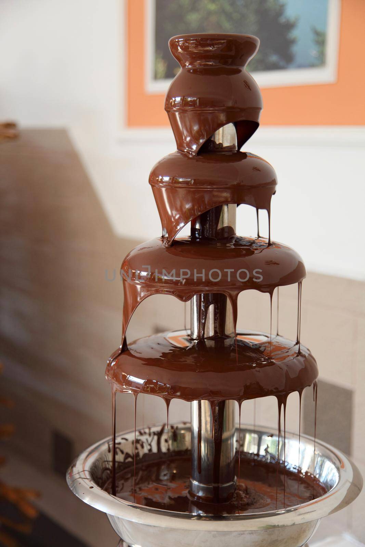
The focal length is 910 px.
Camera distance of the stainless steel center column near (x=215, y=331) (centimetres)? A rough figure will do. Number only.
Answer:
112
